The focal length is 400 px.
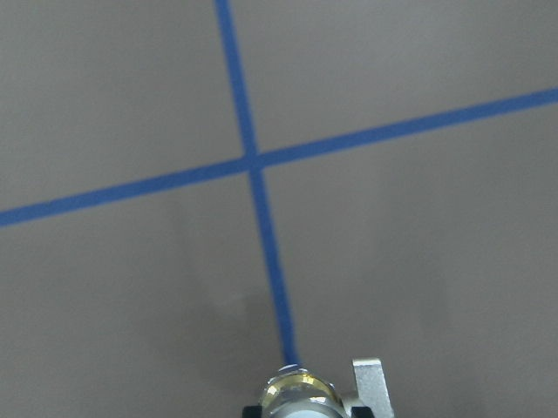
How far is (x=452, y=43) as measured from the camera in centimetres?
28.1

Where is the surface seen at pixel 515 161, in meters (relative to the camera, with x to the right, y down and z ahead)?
(0.161, -0.033, 0.275)

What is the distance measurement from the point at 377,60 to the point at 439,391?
0.22 m

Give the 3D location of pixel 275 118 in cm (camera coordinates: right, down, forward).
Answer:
(-0.3, -6.2, 27.4)

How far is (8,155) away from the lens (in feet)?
0.89

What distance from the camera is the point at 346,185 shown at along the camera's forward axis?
0.27 metres

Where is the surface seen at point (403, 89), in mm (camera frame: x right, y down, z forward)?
(85, -83, 277)

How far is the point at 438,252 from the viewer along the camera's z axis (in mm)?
267

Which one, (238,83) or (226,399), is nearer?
(226,399)

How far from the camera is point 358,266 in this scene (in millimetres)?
265

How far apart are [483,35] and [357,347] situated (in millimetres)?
231

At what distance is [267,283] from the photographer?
0.26 metres

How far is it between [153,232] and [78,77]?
0.389 ft

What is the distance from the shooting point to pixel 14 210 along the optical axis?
26.6 centimetres

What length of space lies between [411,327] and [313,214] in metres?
0.10

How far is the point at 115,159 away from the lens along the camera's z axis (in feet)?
0.89

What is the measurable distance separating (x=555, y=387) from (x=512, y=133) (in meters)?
0.17

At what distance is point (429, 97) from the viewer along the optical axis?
10.89 inches

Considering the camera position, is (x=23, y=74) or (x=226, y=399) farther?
(x=23, y=74)

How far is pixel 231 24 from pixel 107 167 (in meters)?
0.13
